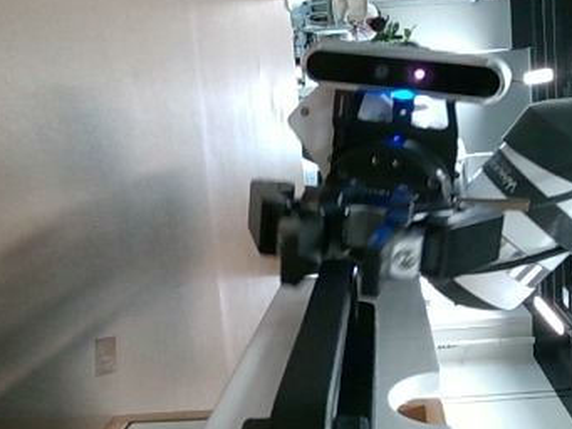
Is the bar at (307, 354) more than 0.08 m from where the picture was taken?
Yes.
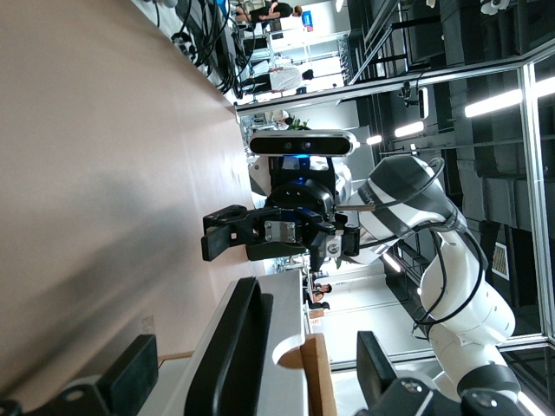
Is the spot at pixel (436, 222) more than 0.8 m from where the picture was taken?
No.
